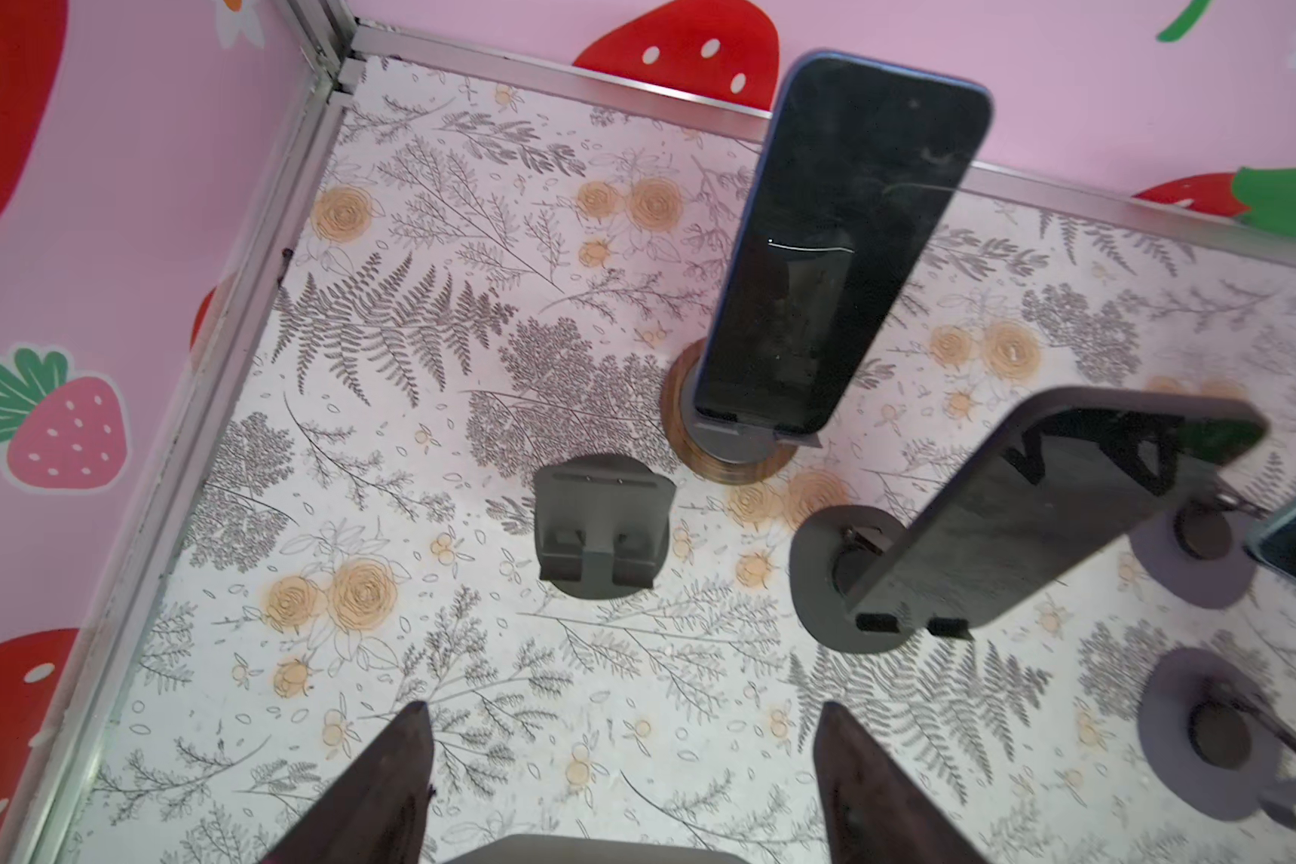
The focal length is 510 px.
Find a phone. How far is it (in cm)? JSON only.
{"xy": [875, 133], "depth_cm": 17.2}
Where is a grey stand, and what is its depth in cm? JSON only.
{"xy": [604, 504], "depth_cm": 21.7}
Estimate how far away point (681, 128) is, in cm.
37.3
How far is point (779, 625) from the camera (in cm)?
30.5
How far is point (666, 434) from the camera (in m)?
0.324
